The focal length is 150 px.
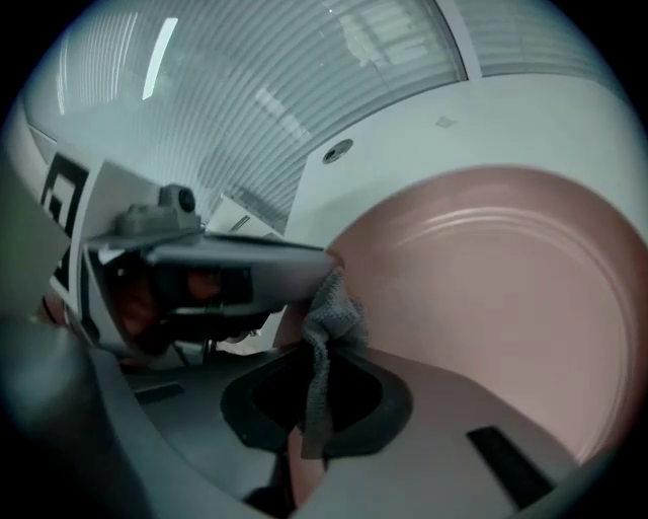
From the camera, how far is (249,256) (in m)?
0.062

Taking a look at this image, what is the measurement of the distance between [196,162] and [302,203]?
1.503 feet

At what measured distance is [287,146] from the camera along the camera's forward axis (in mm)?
338

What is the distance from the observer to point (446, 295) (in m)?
0.076

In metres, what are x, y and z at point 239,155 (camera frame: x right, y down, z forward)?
(-0.242, -0.310, 0.355)

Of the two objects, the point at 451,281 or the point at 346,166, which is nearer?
the point at 451,281

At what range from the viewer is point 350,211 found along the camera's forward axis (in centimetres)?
16.0

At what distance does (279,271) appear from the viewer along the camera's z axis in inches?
2.76

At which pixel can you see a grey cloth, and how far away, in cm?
[334, 305], 10.0 cm

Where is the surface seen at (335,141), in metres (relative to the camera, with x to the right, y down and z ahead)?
(0.025, -0.248, 0.263)

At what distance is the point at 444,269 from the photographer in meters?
0.081

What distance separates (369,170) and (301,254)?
154 millimetres

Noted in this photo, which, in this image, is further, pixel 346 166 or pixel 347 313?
pixel 346 166

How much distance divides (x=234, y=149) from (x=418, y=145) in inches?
17.78

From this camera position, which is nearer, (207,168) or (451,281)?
(451,281)

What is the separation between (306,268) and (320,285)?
0.085ft

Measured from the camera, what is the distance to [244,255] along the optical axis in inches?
2.41

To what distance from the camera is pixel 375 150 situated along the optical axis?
0.574 ft
